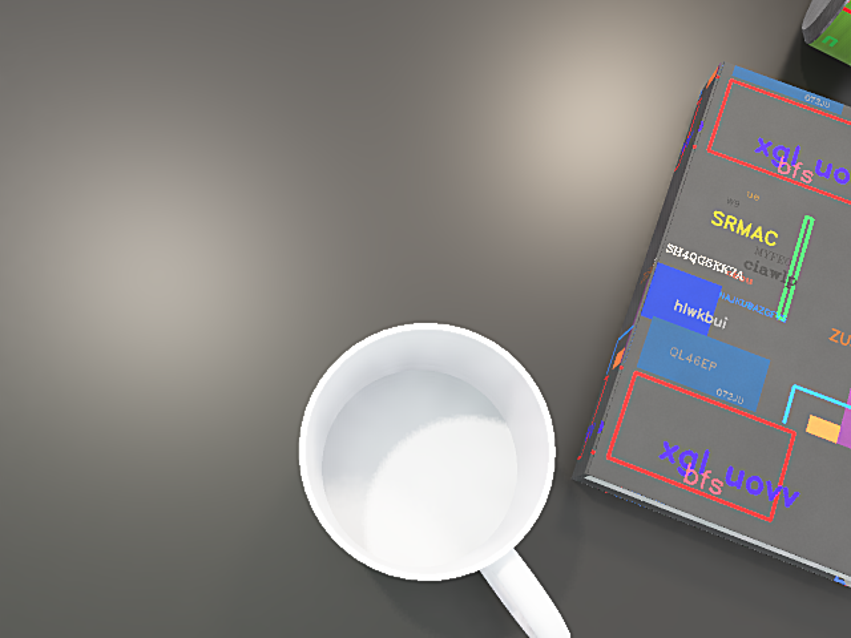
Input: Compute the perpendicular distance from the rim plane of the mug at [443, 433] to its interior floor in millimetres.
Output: 61 millimetres
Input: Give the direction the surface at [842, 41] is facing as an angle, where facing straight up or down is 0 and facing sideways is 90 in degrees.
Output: 82°
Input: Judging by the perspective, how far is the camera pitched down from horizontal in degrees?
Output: 75°
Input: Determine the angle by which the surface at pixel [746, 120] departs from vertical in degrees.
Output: 90°
